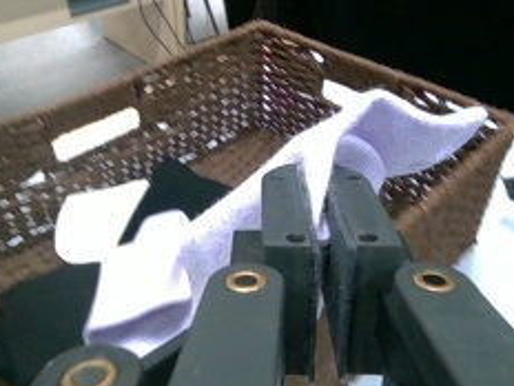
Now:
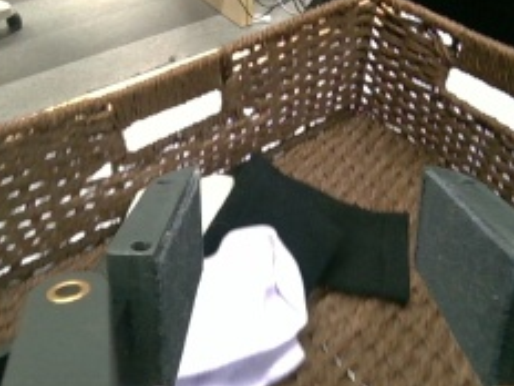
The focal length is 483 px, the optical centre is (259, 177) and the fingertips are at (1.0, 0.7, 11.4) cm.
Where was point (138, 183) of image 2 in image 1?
[68, 188]
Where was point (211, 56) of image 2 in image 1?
[124, 78]
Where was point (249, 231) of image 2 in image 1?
[162, 216]
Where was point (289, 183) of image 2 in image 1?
[197, 177]
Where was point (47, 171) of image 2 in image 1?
out of view
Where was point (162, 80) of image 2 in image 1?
[84, 98]
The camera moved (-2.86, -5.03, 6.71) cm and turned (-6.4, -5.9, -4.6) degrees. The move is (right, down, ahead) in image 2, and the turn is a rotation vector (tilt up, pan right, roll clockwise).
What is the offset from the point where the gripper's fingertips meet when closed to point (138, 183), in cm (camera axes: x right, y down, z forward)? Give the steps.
In image 1: (68, 188)
Lens distortion: small
Without the rotation = (68, 188) rotated by (6.4, 5.9, 4.6) degrees = (124, 122)
Parallax in y = 122 - 183 = -61 px
Pixels from centre = 122 - 177 = -55 px
Depth = (focal length * move down - pixels from centre * move ahead) / parallax = (483 * (-5.03) - (-55) * 6.71) / (-61) = (-2429.49 - (-369.05)) / (-61) = -2060.44 / (-61) = 33.8 cm
Right of the camera = (x - centre x) * depth / focal length = (138 - 259) * 33.8 / 483 = -8.5 cm
Down from the camera = (y - centre y) * depth / focal length = (183 - 177) * 33.8 / 483 = 0.4 cm
Offset = (right, down, depth) - fingertips = (-8.5, 0.4, 33.8) - (1.0, 0.7, 11.4) = (-9.5, -0.3, 22.4) cm
Between the fingers? no
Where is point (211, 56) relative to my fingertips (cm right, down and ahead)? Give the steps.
In image 1: (124, 78)
Lens distortion: small
Without the rotation = (124, 78) rotated by (6.4, 5.9, 4.6) degrees = (184, 14)
Parallax in y = 14 - 56 = -42 px
Pixels from centre = 14 - 177 = -163 px
Depth = (focal length * move down - pixels from centre * move ahead) / parallax = (483 * (-5.03) - (-163) * 6.71) / (-42) = (-2429.49 - (-1093.73)) / (-42) = -1335.76 / (-42) = 31.8 cm
Right of the camera = (x - centre x) * depth / focal length = (211 - 259) * 31.8 / 483 = -3.2 cm
Down from the camera = (y - centre y) * depth / focal length = (56 - 177) * 31.8 / 483 = -8.0 cm
Offset = (right, down, depth) - fingertips = (-3.2, -8.0, 31.8) - (1.0, 0.7, 11.4) = (-4.2, -8.7, 20.4) cm
Between the fingers? no
